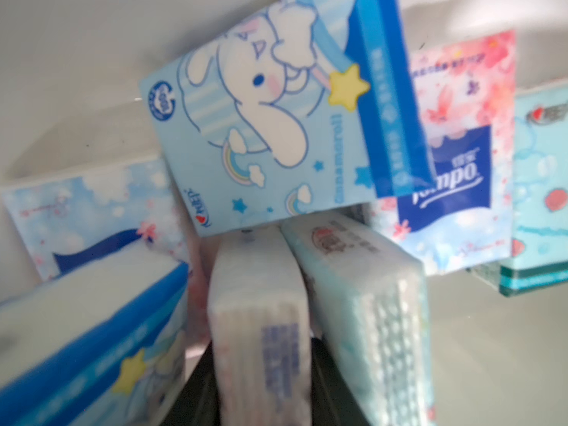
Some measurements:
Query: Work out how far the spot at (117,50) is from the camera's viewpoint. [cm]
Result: about 9 cm
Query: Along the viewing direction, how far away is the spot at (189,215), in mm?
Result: about 89 mm
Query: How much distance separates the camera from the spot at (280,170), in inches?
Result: about 3 in
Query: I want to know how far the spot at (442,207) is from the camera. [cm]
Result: about 9 cm
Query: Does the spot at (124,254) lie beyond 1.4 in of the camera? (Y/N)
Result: Y
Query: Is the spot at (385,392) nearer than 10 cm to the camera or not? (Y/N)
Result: Y
